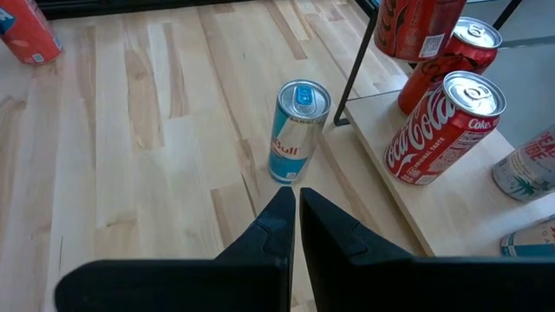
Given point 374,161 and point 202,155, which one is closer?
point 374,161

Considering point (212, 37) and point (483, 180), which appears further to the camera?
point (212, 37)

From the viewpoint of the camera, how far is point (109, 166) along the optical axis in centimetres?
35.8

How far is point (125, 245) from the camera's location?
12.10 inches

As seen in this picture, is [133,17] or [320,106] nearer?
[320,106]

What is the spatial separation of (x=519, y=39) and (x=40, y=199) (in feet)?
9.83

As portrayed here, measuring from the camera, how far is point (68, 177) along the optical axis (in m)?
0.34

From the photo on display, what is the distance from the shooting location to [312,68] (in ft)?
1.62

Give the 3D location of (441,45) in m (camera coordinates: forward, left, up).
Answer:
(0.244, -0.146, 0.094)

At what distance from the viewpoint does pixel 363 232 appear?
69mm

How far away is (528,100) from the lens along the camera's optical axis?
1.79m

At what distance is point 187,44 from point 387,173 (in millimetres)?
400

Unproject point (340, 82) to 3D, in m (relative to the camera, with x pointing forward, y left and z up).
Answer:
(0.482, -0.112, 0.121)

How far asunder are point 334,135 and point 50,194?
373mm

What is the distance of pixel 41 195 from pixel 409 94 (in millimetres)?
474

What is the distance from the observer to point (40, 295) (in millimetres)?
275

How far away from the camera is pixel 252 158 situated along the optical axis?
0.38 m

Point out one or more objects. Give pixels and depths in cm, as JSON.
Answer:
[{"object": "blue Red Bull can", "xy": [295, 130], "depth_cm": 27.2}, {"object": "shelf", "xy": [451, 208], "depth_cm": 31.8}]
